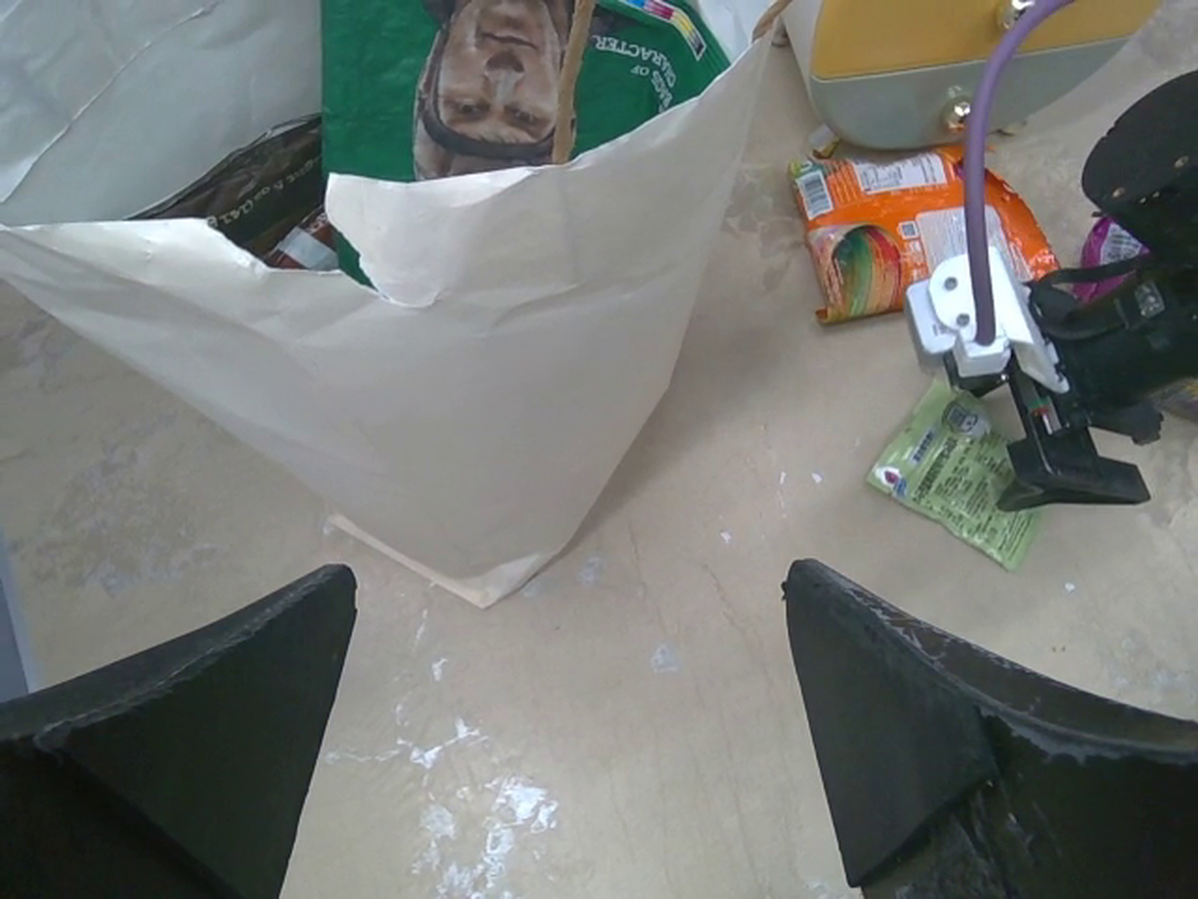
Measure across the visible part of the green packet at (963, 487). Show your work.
True size ≈ 7.1 cm
Endpoints: (941, 524), (997, 433)
Size in the image = √((997 - 941)² + (524 - 433)²) = 107 px
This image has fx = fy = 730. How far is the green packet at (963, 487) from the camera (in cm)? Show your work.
Distance = focal length × true size / size in the image = 730 × 7.1 / 107 = 48.4 cm
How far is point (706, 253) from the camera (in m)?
0.290
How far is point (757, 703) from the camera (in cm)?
42.4
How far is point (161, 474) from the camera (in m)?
0.479
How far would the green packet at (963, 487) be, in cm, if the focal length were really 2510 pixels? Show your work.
Distance = focal length × true size / size in the image = 2510 × 7.1 / 107 = 166.6 cm
